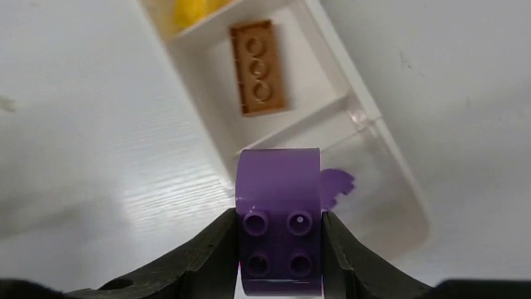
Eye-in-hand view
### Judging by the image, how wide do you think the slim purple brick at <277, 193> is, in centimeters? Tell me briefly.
My estimate is 2.9 centimeters.

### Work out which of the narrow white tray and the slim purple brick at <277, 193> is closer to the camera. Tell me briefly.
The closer one is the slim purple brick.

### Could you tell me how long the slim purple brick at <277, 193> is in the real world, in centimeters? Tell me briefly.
Around 5.6 centimeters long.

